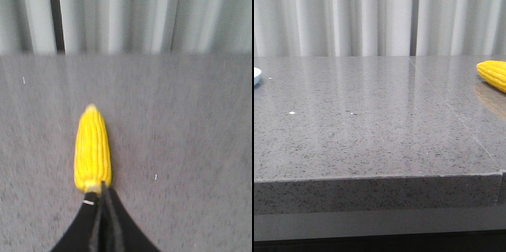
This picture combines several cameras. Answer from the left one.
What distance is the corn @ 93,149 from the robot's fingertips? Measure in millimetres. The separation between the fingertips and the corn @ 93,149 measures 286 mm.
